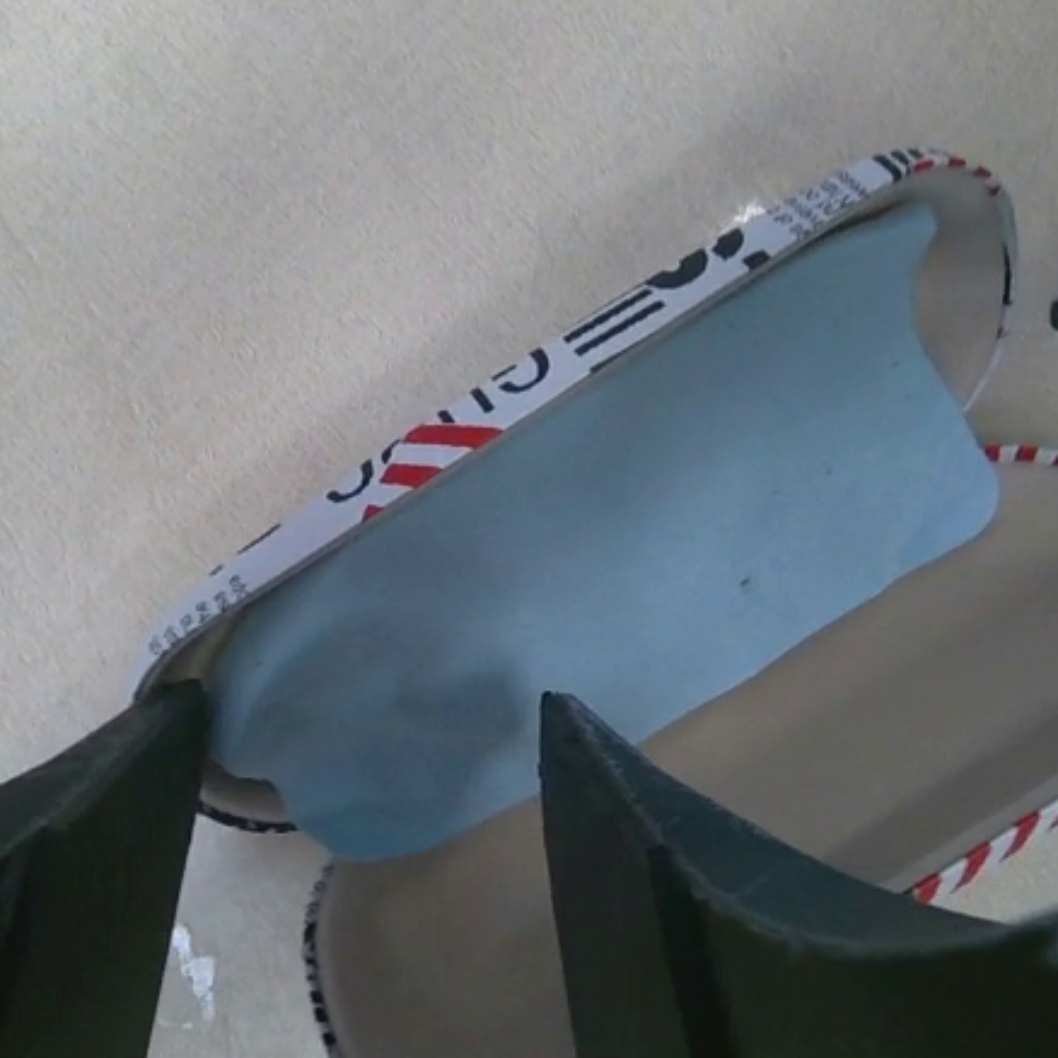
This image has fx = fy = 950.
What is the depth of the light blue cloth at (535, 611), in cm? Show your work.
Real span ≈ 12.3 cm
Opposite edges: (267, 779), (930, 364)
Span in the image = √((930 - 267)² + (779 - 364)²) = 782 px
Depth = focal length · real span / span in the image = 950 · 12.3 / 782 = 14.9 cm
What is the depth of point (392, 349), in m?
0.183
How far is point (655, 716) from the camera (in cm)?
15.9
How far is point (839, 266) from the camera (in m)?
0.137
